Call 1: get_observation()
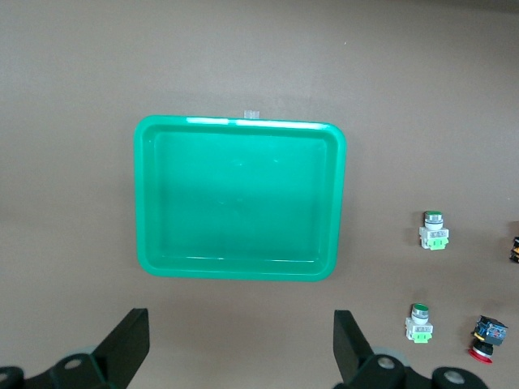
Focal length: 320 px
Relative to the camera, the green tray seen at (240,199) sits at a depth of 53.6 cm.
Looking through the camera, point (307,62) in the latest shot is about 49.7 cm away.
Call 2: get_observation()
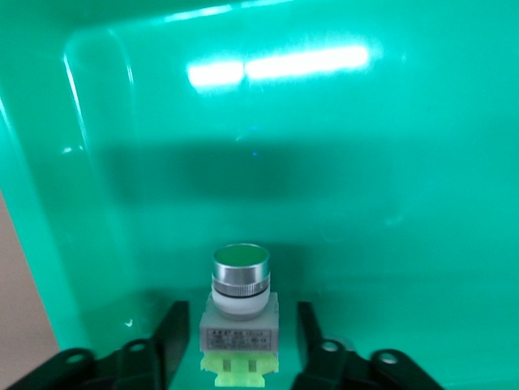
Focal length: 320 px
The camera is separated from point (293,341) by 17.9 cm.
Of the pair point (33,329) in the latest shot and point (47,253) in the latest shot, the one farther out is point (33,329) in the latest shot.
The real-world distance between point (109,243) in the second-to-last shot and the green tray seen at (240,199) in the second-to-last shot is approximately 24.2 cm.
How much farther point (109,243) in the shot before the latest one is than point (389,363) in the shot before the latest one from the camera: 44.4 cm.
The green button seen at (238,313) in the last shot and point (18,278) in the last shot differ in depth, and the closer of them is the green button seen at (238,313) in the last shot.
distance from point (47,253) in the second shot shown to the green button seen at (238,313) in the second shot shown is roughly 8.6 cm
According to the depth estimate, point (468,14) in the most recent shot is 13.5 cm from the camera.
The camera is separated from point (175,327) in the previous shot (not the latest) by 57.8 cm.
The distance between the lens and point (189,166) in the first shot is 52.4 cm.
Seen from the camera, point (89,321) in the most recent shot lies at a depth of 14.6 cm.
